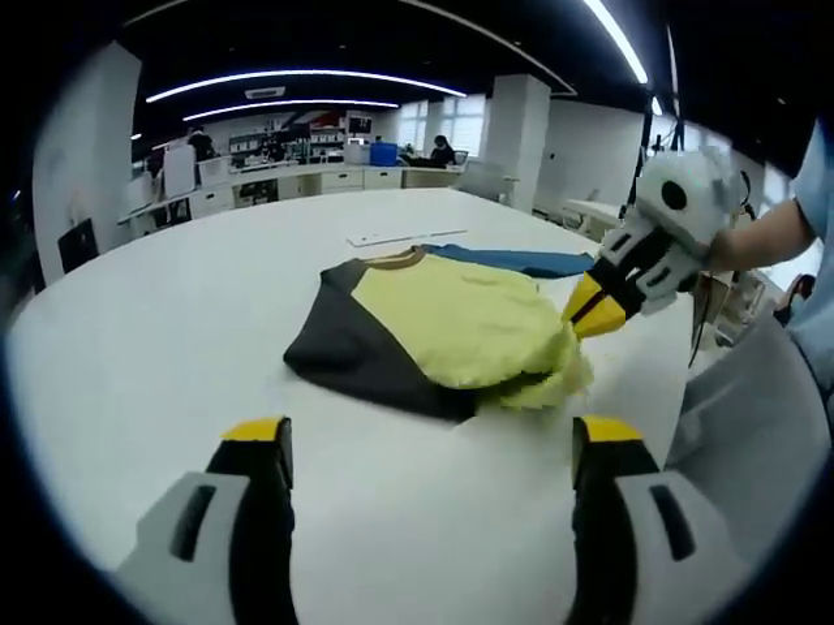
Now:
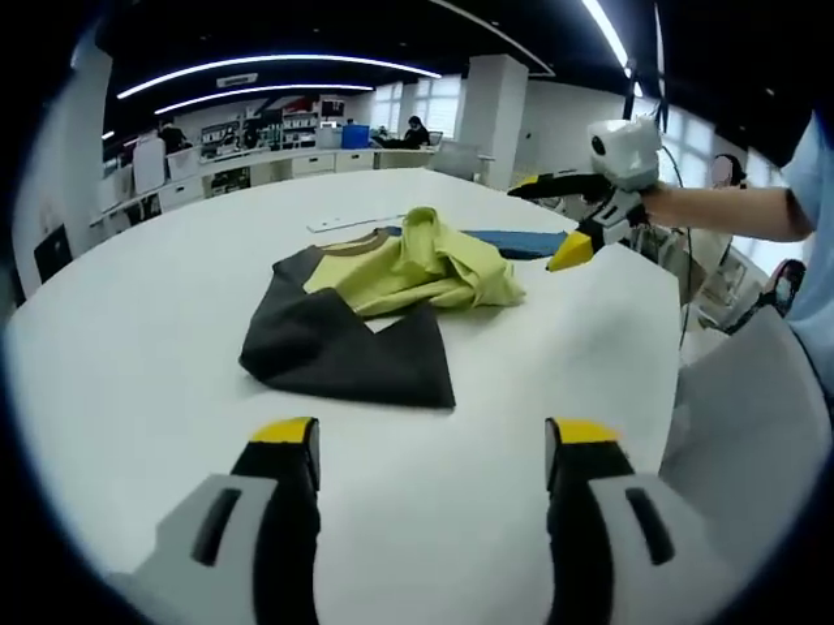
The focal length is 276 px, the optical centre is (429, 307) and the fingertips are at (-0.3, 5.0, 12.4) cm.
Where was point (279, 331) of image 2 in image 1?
[329, 334]
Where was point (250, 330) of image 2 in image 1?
[301, 332]
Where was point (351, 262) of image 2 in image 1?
[393, 275]
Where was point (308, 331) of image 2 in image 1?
[355, 336]
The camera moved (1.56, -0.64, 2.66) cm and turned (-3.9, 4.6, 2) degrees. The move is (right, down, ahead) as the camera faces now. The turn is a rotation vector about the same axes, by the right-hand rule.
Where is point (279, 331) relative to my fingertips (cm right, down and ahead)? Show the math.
Match in image 1: (329, 334)
Lens distortion: too large to triangulate
Depth ≈ 21.2 cm
Right of the camera ≈ -12.9 cm
Down from the camera ≈ 2.1 cm
From the fingertips = (right, down, depth) - fingertips = (-12.9, 2.1, 21.2) - (-0.3, 5.0, 12.4) = (-12.6, -2.9, 8.8) cm
Between the fingers? no
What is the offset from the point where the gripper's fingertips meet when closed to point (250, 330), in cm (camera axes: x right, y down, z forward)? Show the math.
Match in image 1: (301, 332)
Lens distortion: too large to triangulate
Depth ≈ 20.5 cm
Right of the camera ≈ -15.7 cm
Down from the camera ≈ 2.0 cm
From the fingertips = (right, down, depth) - fingertips = (-15.7, 2.0, 20.5) - (-0.3, 5.0, 12.4) = (-15.4, -3.0, 8.1) cm
Between the fingers? no
